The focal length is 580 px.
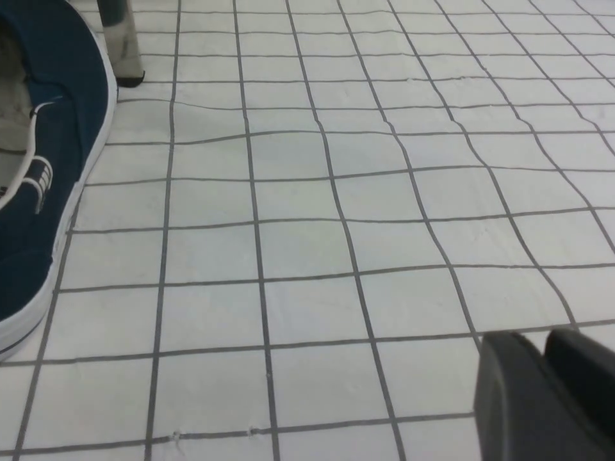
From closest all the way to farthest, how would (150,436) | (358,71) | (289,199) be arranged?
1. (150,436)
2. (289,199)
3. (358,71)

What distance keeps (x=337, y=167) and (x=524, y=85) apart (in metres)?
0.166

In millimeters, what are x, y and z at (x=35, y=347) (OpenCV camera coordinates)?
(-108, 47, 230)

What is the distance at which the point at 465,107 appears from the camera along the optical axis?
14.93 inches

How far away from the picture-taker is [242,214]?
293 mm

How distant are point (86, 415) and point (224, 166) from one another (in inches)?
6.12

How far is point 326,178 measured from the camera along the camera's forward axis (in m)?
0.318

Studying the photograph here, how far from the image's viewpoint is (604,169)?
1.106ft

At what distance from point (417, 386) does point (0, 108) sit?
24.0 centimetres

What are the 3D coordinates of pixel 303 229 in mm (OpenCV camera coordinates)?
(-2, 0, 288)

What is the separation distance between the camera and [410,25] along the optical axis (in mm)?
466

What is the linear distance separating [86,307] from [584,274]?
0.226 meters

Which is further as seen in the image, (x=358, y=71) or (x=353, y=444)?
(x=358, y=71)

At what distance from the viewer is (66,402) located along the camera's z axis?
214 mm

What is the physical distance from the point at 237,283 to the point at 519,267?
13.2cm

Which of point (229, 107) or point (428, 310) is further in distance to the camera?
point (229, 107)

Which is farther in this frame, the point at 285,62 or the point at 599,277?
the point at 285,62

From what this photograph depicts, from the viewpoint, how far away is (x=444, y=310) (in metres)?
0.254

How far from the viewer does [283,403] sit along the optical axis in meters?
0.218

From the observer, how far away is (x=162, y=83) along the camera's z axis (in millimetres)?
384

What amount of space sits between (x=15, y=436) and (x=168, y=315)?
7.1cm

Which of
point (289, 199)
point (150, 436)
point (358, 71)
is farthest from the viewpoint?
point (358, 71)

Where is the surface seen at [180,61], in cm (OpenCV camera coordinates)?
(-8.9, -11.8, 40.8)
